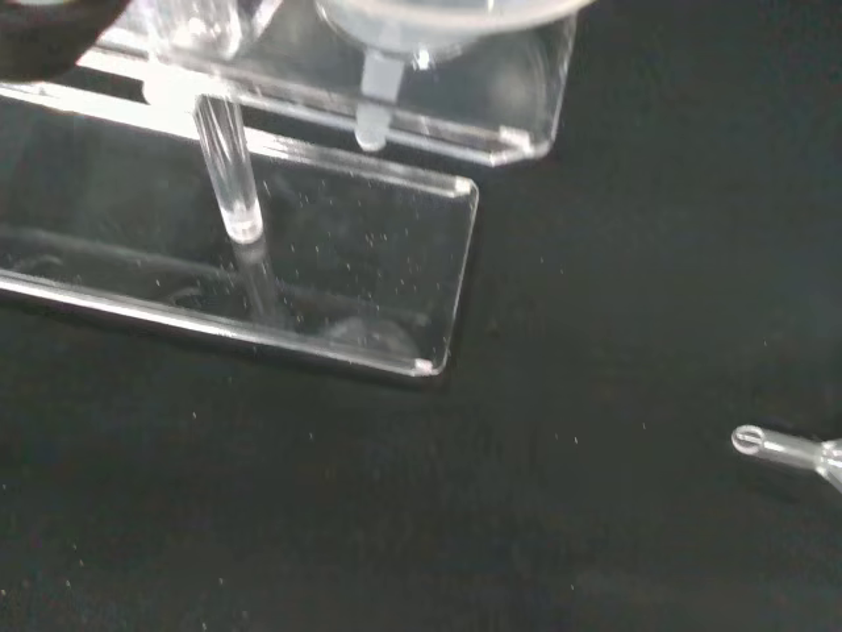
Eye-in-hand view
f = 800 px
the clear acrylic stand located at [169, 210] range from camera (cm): 35.6
